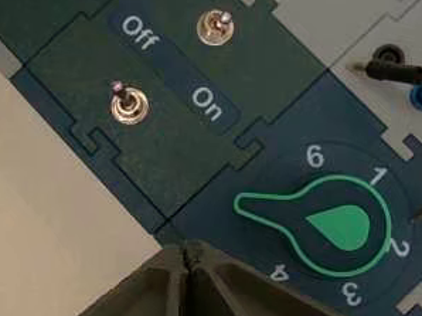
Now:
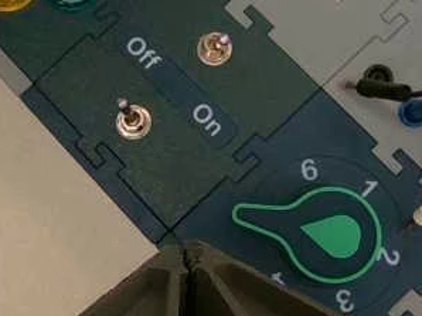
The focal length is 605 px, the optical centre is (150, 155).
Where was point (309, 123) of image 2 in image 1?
[315, 107]
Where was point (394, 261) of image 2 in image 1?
[404, 253]
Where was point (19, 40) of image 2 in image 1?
[8, 19]
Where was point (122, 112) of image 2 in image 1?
[117, 96]
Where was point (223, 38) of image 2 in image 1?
[224, 17]
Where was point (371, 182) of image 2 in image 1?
[381, 169]
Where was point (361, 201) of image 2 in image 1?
[370, 190]
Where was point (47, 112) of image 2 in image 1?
[38, 96]
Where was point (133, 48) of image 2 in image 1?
[129, 28]
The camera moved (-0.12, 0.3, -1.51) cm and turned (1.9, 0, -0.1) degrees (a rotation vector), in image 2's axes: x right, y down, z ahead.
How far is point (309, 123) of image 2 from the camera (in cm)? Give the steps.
In image 1: (315, 107)
Lens distortion: small
Corrected for the turn = (315, 107) rotated by (-1.9, 0, 0.1) degrees = (315, 127)
Disparity in x = 315 - 309 = 6 px, too small to triangulate
Depth: about 28.6 cm
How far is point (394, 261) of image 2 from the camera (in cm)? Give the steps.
In image 1: (404, 253)
Lens distortion: small
Corrected for the turn = (404, 253) rotated by (-1.9, 0, 0.1) degrees = (405, 274)
Disparity in y = 274 - 261 = 13 px
Pixels from centre = 274 - 155 = 119 px
Depth = (focal length * move down - pixels from centre * move ahead) / disparity = (605 * 0.3 - 119 * (-1.51)) / 13 = (181.5 - (-179.69)) / 13 = 361.19 / 13 = 27.8 cm
